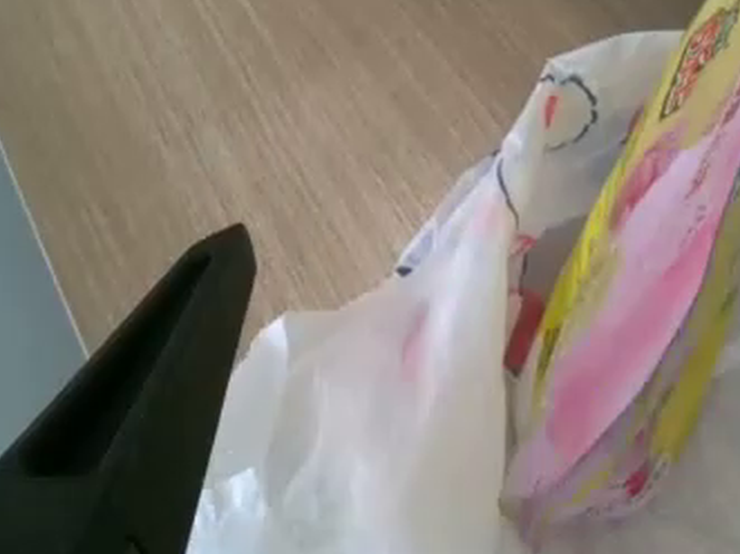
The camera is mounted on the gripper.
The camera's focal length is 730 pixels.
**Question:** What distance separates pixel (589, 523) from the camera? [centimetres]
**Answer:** ~24 cm

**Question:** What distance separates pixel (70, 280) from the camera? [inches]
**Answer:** ~12 in

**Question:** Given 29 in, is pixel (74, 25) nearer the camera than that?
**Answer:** yep

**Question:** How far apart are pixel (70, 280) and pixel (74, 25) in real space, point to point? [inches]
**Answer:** ~5 in

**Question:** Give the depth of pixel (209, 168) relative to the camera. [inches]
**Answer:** ~13 in

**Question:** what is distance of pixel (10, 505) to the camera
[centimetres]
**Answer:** ~8 cm

